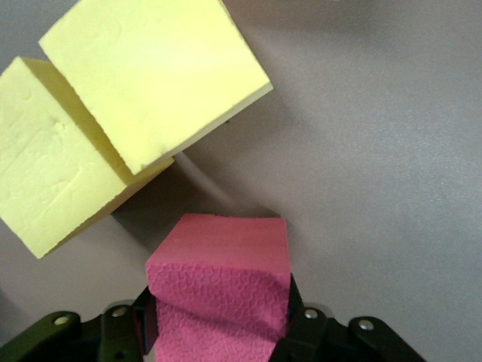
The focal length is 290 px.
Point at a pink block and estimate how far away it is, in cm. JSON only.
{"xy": [218, 271], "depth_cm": 11.7}
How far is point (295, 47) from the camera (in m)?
0.15
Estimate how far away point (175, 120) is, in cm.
10.7
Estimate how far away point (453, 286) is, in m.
0.17
